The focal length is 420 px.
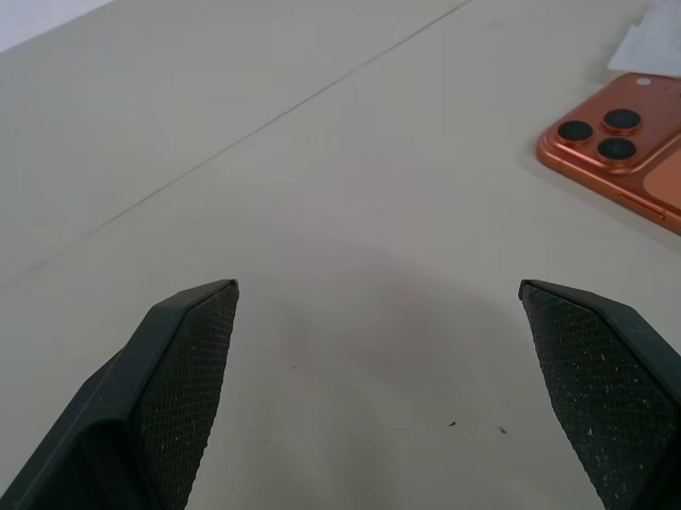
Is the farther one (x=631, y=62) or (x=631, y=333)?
(x=631, y=62)

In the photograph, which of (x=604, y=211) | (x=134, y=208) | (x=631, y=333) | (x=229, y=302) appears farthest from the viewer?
(x=134, y=208)

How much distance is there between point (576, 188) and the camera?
17.8 centimetres

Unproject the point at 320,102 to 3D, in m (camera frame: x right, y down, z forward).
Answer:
(-0.012, -0.095, 0.258)

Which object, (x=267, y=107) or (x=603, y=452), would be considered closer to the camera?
(x=603, y=452)

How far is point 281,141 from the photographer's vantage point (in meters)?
0.242

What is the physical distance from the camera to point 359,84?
262mm

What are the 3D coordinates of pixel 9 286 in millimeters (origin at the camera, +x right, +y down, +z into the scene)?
(-174, 16, 217)

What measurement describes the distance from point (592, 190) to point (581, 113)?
1.59 inches

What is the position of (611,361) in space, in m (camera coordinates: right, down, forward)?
(0.045, 0.018, 0.069)

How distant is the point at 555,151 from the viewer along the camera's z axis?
7.36 inches

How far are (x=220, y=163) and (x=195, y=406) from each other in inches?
7.59

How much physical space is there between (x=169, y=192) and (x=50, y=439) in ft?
0.652

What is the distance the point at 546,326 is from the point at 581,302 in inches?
0.51

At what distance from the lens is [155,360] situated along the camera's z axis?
6.3 cm

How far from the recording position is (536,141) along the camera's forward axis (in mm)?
198

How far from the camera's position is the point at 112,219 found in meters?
0.233

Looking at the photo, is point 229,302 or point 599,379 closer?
point 599,379

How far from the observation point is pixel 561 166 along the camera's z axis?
18.4cm

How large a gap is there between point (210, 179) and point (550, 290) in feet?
0.639

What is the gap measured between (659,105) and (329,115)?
16.2cm

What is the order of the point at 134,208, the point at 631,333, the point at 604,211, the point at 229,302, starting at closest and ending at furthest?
the point at 631,333
the point at 229,302
the point at 604,211
the point at 134,208

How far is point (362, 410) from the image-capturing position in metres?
0.114
